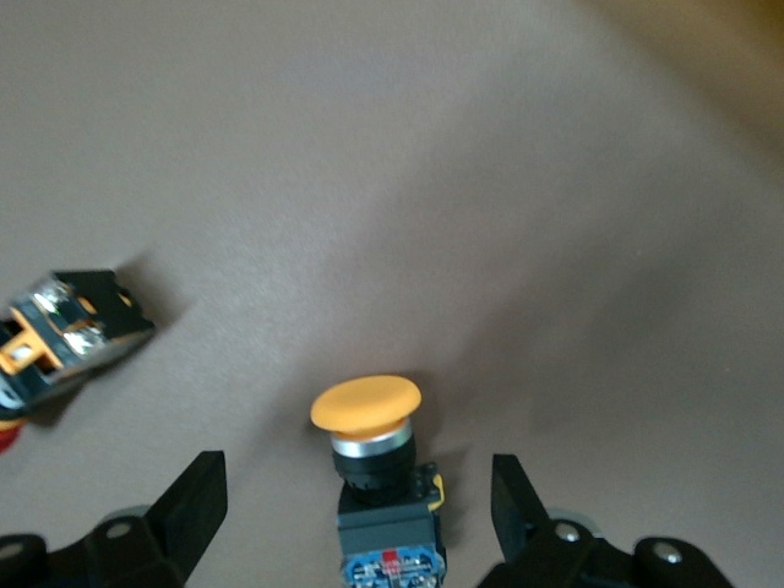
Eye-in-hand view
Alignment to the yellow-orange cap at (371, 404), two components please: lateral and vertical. 0.3 cm right; 2.6 cm up
